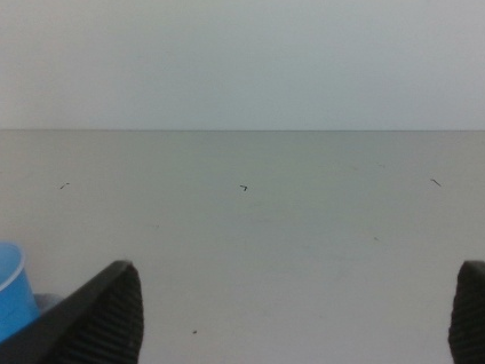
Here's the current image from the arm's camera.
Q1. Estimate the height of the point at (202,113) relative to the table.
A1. 2.7 cm

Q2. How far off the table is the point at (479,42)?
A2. 11.7 cm

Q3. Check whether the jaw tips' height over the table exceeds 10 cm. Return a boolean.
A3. True

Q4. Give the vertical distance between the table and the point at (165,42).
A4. 12.8 cm

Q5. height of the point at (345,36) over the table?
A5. 12.9 cm

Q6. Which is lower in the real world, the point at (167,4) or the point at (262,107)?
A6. The point at (262,107)

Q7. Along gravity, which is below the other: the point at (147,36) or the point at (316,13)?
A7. The point at (147,36)

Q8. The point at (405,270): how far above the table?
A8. 0.0 cm

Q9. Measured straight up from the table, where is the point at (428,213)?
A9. 0.0 cm

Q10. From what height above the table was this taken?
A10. 33.4 cm

